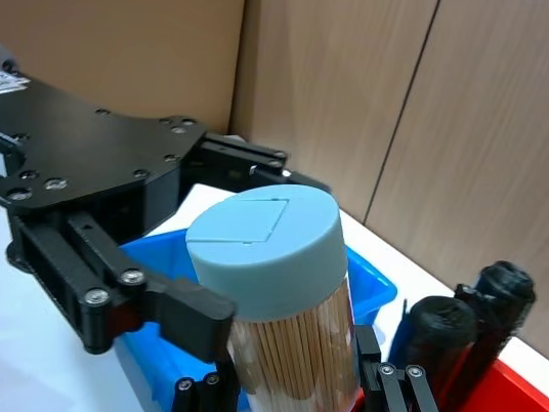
Q: Give the depth of the spot at pixel (454, 248) relative to the camera. A rough figure will do.
A: 53 centimetres
Q: Give the depth of the spot at pixel (415, 126) relative to the camera. A rough figure will do.
A: 55 centimetres
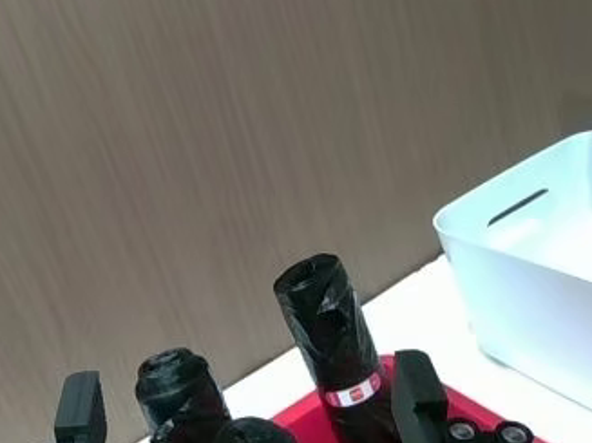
Q: Give the depth of the spot at pixel (401, 136) relative to the camera. A rough figure will do.
A: 69 centimetres
Q: Give the depth of the spot at pixel (174, 313) relative to the camera. A rough figure will do.
A: 60 centimetres
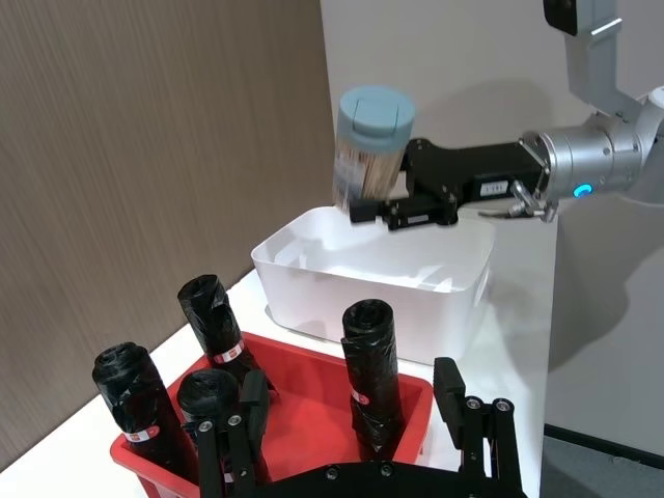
Q: Give the depth of the spot at pixel (540, 47) relative to the camera. A rough figure will do.
A: 73 centimetres
Q: Give the depth of the spot at pixel (576, 382) relative to the camera. A rough figure will do.
A: 100 centimetres
